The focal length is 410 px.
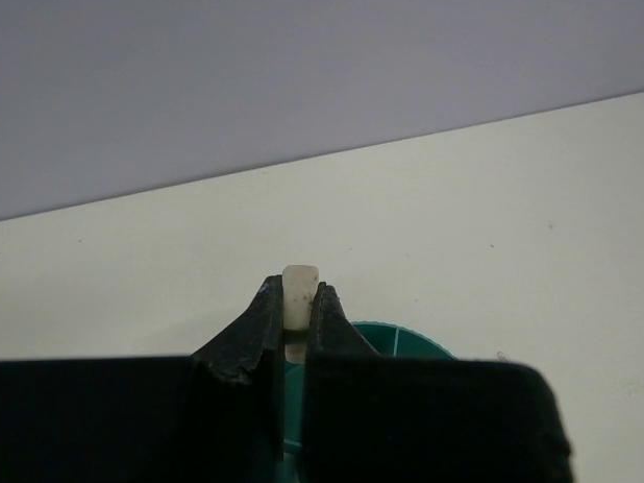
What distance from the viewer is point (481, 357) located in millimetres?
344

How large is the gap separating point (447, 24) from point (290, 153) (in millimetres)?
177

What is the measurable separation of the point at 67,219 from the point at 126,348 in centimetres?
12.5

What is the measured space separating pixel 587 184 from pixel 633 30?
0.171m

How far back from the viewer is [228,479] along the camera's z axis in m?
0.060

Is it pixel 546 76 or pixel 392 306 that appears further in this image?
pixel 546 76

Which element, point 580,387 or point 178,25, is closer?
point 178,25

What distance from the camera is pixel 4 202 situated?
31.3 centimetres

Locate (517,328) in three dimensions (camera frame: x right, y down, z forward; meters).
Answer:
(0.175, 0.078, 0.365)

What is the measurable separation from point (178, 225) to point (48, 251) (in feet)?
0.329

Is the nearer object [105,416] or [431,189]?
[105,416]

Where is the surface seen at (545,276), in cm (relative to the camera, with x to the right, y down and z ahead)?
(21.9, 3.5, 40.0)

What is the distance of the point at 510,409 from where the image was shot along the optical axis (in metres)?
0.031

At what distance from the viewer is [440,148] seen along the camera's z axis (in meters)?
0.462

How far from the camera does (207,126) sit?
0.331m

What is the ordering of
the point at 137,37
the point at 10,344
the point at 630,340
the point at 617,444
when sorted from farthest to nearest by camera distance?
the point at 630,340 → the point at 617,444 → the point at 10,344 → the point at 137,37

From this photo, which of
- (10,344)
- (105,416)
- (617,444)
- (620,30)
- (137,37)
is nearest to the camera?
(105,416)

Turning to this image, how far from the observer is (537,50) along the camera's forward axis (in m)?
0.416

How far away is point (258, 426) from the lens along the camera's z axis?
67mm

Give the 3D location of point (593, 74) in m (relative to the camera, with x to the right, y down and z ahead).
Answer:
(0.334, -0.205, 0.504)

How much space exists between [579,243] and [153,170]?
42.9 centimetres

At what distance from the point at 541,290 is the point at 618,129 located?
313 millimetres

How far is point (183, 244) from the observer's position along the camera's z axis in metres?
0.343
